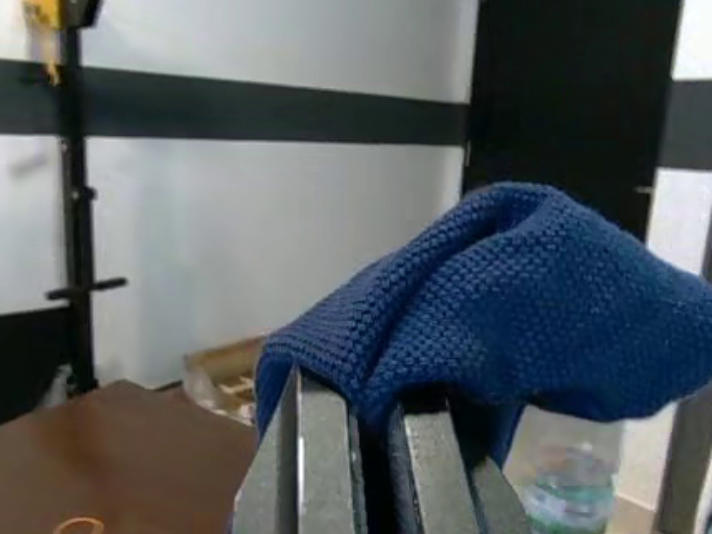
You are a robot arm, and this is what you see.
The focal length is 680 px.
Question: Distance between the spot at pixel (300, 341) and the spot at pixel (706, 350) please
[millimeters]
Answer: 59 millimeters.

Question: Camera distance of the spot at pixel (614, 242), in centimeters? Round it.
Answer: 10 centimeters.

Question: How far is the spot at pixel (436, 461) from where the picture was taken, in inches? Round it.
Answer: 3 inches.

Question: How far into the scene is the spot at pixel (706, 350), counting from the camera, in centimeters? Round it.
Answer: 10 centimeters.

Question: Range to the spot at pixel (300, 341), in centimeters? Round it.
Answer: 10 centimeters.

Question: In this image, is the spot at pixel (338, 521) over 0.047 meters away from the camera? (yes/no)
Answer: Yes.

